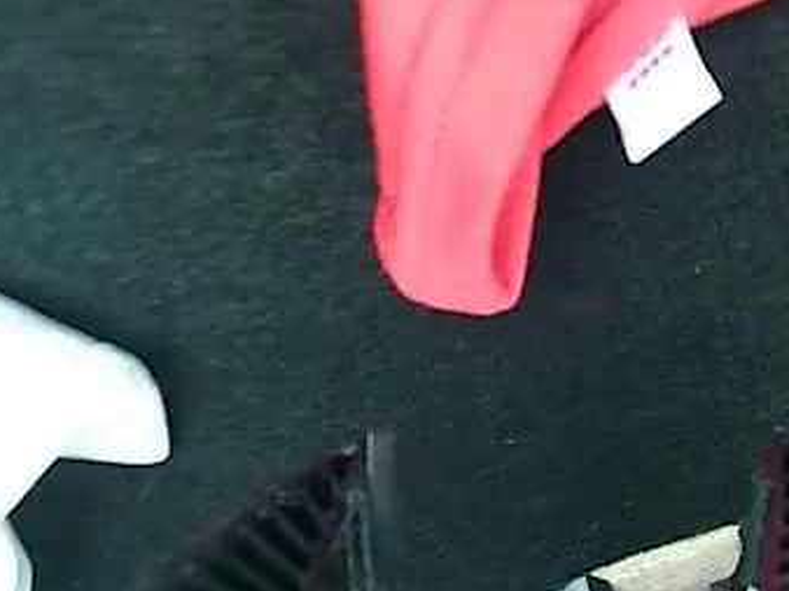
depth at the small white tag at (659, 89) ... 17 centimeters
